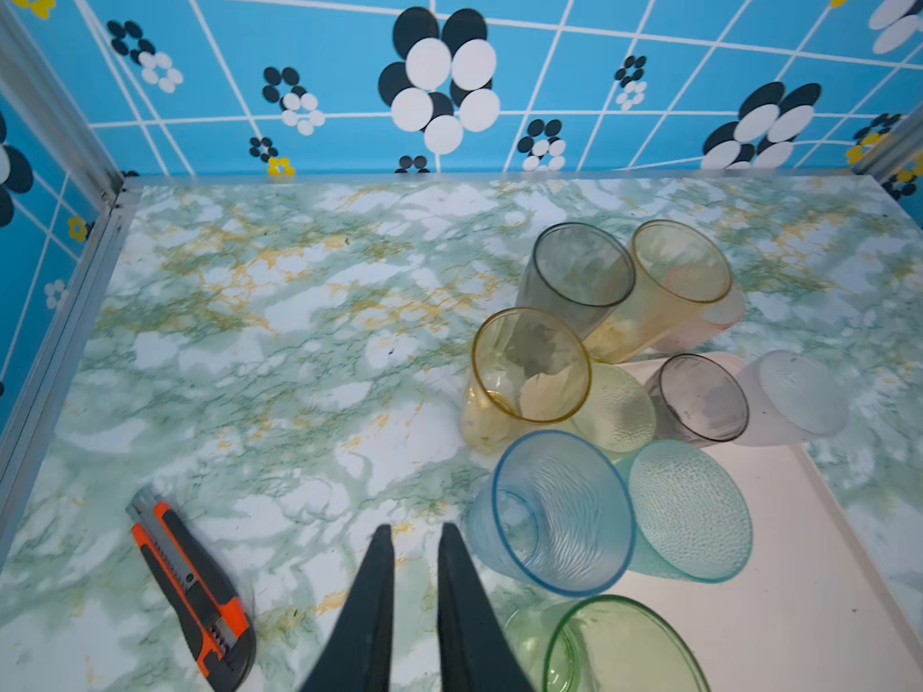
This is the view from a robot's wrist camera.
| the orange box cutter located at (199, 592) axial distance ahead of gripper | 12cm |
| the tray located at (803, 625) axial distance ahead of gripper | 11cm |
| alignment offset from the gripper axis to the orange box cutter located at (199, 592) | 16cm left / 22cm down |
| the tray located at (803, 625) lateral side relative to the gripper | right |
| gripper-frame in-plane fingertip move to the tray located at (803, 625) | 32cm right / 26cm down |
